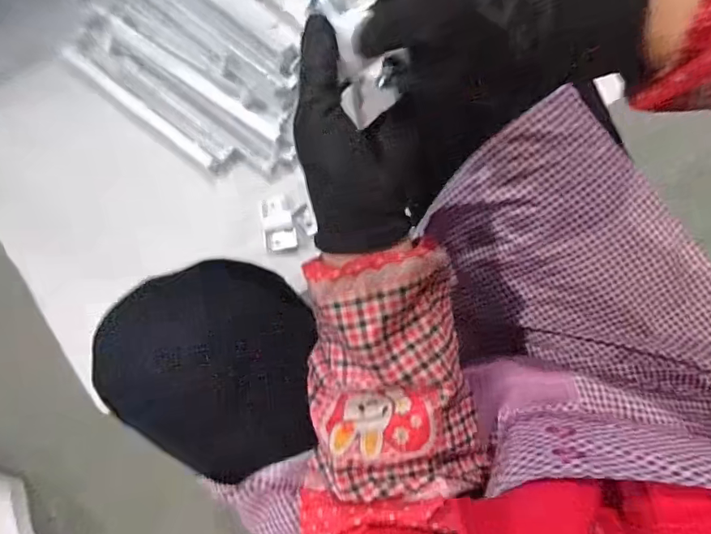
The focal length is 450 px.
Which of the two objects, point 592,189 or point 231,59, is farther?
point 231,59

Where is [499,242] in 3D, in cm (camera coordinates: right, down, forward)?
(12.2, -2.1, 38.2)

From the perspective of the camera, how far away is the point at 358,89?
27.0 centimetres

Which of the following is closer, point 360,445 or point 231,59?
point 360,445

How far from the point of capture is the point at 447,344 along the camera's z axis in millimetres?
296

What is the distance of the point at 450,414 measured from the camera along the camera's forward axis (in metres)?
0.295

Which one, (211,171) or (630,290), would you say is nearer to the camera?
(630,290)

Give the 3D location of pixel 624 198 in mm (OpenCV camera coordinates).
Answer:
(205, -52, 345)

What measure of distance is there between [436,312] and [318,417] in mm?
108

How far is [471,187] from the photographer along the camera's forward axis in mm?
365

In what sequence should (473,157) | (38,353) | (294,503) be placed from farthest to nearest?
(38,353)
(473,157)
(294,503)

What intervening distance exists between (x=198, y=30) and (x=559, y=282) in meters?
0.702

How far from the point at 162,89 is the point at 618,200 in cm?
71.8

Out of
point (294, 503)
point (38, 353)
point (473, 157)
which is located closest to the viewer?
point (294, 503)

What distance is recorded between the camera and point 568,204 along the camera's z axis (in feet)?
1.135

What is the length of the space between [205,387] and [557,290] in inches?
12.26

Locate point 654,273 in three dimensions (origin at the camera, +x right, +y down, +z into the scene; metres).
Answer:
(0.239, 0.006, 0.361)

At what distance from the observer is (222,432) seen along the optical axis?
1.315ft

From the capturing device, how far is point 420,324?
0.948 ft

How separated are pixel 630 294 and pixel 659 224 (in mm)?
59

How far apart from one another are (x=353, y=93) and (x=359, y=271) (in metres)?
0.105

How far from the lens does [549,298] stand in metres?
0.382

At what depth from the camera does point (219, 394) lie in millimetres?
404
